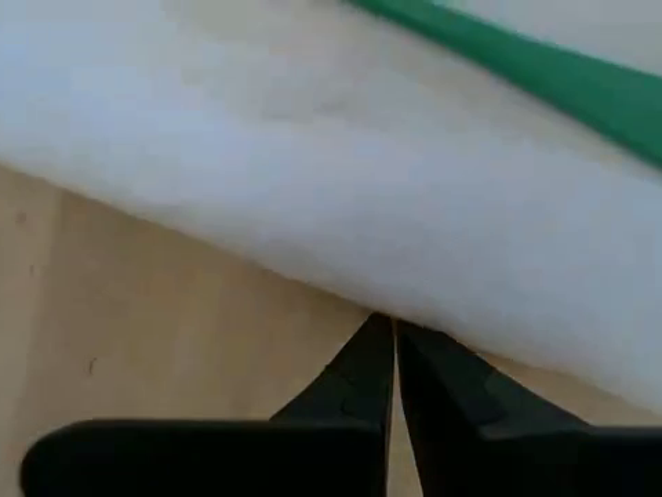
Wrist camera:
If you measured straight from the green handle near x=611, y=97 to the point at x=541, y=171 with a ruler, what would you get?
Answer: approximately 0.8in
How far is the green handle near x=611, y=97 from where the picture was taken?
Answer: approximately 3.8in
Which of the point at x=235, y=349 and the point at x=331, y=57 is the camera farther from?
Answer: the point at x=235, y=349
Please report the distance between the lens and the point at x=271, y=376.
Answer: approximately 4.7in
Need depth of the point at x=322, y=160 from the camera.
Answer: approximately 3.9in
